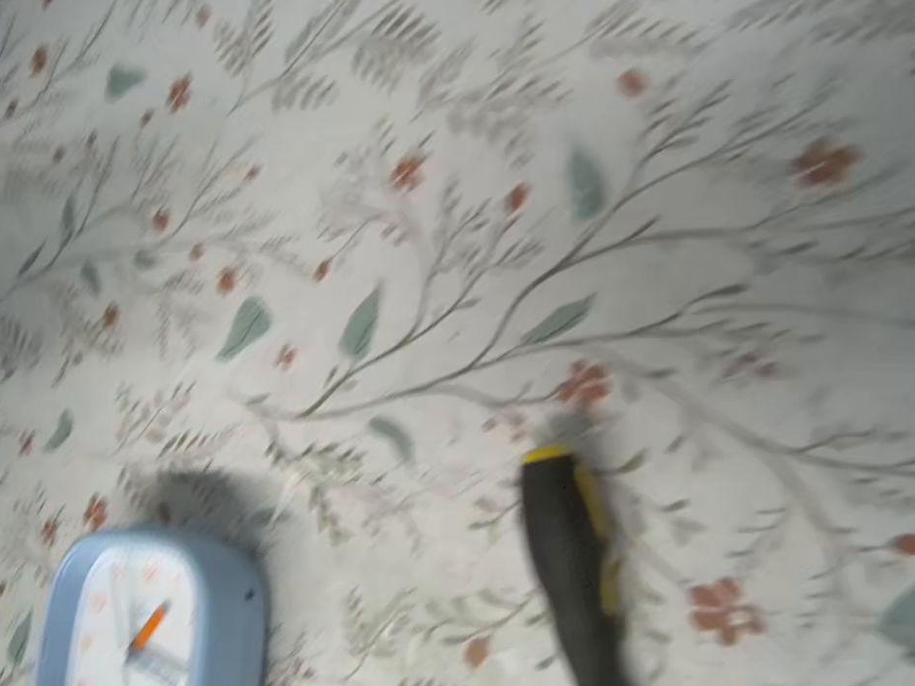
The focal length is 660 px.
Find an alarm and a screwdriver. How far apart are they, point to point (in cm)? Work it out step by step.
Alarm: pixel (148, 642), depth: about 28.4 cm
Screwdriver: pixel (578, 603), depth: about 19.7 cm
Offset across the image: about 16.4 cm
Depth offset = 28.4 - 19.7 = 8.7 cm
Straight-line distance = sqrt(offset across the image^2 + depth offset^2) = sqrt(16.4^2 + 8.7^2) = 18.6 cm
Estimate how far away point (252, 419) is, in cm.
29.5
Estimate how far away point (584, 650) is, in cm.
19.7
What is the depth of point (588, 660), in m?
0.20
